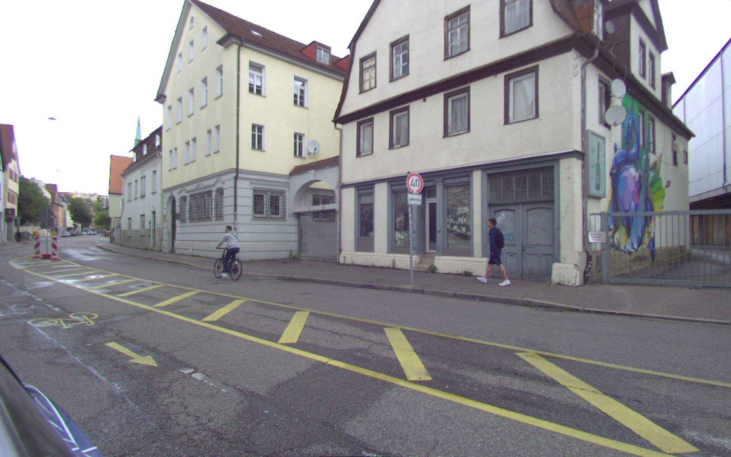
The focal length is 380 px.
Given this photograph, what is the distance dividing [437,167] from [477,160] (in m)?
1.59

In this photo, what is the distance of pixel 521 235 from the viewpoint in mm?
11746

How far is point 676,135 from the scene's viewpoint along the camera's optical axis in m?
19.2

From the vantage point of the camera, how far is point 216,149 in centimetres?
2061

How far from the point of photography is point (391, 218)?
15552 mm

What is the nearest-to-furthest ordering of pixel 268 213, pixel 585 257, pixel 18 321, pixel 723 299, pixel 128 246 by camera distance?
pixel 18 321
pixel 723 299
pixel 585 257
pixel 268 213
pixel 128 246

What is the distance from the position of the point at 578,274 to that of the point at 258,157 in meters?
15.4

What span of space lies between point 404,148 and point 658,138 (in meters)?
11.3

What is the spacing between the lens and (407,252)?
48.4 ft

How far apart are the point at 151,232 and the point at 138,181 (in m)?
6.34

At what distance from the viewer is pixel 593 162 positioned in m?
11.1

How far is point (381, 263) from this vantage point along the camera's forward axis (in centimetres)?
1555

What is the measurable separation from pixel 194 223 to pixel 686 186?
27.4 meters

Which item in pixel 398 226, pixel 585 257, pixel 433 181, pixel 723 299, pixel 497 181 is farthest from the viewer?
pixel 398 226

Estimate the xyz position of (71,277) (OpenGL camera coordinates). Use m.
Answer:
(-10.21, -1.71, -13.43)

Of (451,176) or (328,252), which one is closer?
(451,176)

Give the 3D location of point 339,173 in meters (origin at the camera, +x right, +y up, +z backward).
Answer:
(-0.98, 2.49, -17.97)

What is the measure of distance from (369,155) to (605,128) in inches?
337

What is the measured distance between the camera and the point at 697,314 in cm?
713

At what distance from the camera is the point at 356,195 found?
55.7 feet

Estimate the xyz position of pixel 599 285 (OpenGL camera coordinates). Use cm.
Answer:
(663, -156, -1049)

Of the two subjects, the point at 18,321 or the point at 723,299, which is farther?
the point at 723,299

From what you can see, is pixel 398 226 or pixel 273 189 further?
pixel 273 189
